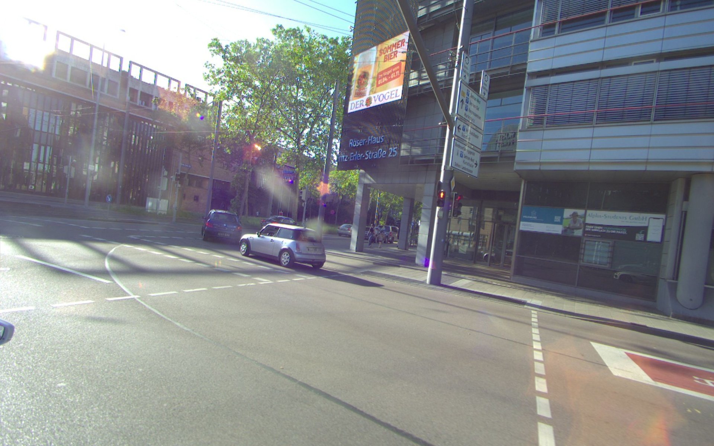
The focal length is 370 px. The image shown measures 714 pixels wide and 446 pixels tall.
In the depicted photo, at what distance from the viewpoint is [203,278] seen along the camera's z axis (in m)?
8.29

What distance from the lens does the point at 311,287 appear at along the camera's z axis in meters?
9.16

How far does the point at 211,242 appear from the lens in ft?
57.3

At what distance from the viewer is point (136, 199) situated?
174ft

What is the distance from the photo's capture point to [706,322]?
35.1 ft

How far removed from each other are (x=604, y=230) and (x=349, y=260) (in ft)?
33.7

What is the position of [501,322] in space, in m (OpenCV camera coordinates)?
(3.13, 1.88, 8.01)

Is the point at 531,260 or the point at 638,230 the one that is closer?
the point at 638,230

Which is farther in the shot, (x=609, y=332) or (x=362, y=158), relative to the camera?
(x=362, y=158)

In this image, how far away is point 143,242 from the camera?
13649mm

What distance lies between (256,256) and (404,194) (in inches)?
480

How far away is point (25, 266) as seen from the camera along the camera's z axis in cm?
704

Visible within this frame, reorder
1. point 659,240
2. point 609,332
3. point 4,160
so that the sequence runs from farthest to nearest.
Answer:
point 4,160, point 659,240, point 609,332

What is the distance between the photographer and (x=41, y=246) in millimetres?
9430

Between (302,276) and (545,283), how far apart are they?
10145 millimetres

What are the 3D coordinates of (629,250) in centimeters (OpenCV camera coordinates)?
(976, 60, 1323)

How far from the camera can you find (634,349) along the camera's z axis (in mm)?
7111

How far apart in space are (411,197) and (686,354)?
19503 mm

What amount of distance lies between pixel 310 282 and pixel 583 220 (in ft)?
36.2

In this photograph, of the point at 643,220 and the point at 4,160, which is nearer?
the point at 643,220

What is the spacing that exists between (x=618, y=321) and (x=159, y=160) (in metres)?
61.2

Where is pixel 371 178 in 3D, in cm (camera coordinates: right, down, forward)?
(73, -299, 2103)

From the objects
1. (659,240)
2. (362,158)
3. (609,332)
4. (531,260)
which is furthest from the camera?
(362,158)
